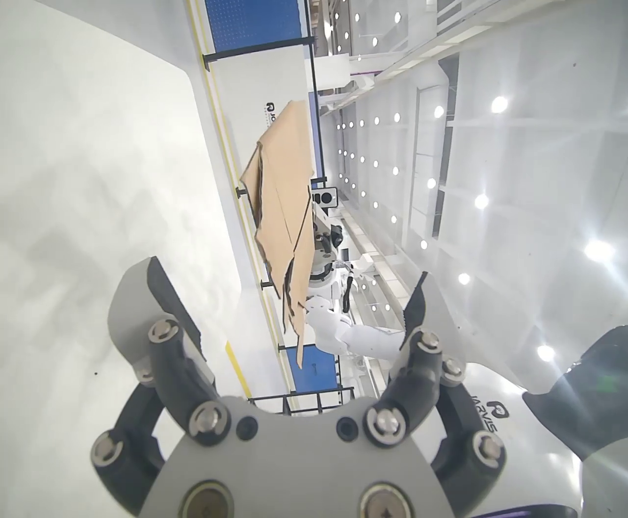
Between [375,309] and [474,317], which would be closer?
[474,317]

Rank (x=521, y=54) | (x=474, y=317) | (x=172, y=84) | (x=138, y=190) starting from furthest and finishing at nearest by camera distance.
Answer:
(x=474, y=317)
(x=521, y=54)
(x=172, y=84)
(x=138, y=190)

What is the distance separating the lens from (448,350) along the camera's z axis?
78mm

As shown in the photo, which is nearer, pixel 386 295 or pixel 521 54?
pixel 521 54

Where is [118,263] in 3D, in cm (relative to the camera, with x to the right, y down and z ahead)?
(-21.0, 0.0, 26.6)

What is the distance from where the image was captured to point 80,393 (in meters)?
0.194

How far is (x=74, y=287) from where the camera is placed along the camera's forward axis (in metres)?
0.206

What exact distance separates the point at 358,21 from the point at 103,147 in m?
7.717

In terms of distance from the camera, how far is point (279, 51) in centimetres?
237.4

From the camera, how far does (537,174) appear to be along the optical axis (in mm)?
3277

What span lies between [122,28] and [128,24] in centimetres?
8.7

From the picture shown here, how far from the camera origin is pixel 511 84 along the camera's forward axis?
3317 mm

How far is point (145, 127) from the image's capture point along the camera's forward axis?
341mm

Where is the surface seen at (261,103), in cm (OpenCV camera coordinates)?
(-43.4, -181.7, 260.7)

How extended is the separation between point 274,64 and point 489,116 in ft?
12.475

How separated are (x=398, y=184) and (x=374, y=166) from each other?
1.292 m

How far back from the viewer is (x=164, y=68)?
0.406 meters

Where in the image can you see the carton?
(286,215)
